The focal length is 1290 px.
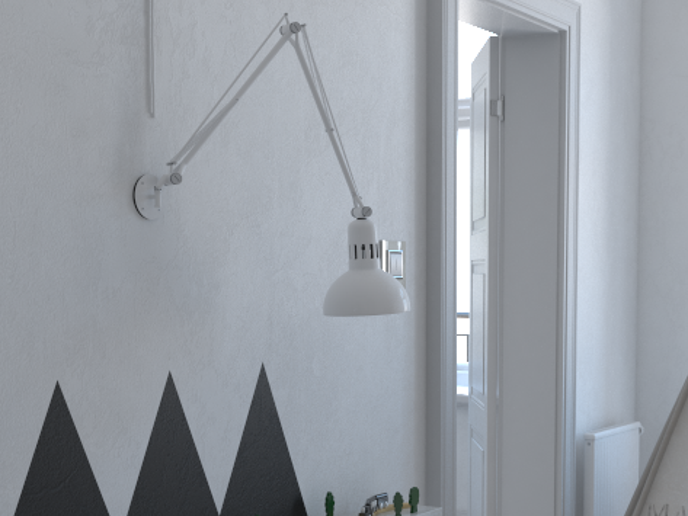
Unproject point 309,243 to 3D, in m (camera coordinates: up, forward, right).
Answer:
(0.03, 3.19, -0.08)

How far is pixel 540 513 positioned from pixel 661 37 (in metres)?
1.94

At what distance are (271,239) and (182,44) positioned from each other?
501 millimetres

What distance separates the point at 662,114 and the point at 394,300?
8.12ft

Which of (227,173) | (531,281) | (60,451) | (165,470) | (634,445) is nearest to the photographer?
(60,451)

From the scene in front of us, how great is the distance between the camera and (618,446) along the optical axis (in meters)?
4.64

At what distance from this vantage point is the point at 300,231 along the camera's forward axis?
3.17 meters

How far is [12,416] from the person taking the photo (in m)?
2.42

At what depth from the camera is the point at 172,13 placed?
2.80m

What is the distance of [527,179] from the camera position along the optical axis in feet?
14.5

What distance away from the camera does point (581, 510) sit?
4.59 meters

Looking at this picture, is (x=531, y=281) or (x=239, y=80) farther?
(x=531, y=281)

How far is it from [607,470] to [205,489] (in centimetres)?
212

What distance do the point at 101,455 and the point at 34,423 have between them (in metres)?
0.19

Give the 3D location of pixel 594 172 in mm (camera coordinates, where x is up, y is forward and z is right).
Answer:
(313, 4675, 909)

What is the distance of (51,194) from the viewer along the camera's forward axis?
2509mm

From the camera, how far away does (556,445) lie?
4350 millimetres

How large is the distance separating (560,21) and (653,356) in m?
1.45

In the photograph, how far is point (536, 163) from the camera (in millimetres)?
4405

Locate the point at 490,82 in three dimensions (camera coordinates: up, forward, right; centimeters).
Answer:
(60, 447, 51)

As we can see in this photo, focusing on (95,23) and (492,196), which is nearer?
(95,23)

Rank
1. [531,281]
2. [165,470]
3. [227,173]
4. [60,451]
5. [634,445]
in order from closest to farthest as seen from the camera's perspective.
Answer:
[60,451] → [165,470] → [227,173] → [531,281] → [634,445]

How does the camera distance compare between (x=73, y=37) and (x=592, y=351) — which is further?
(x=592, y=351)
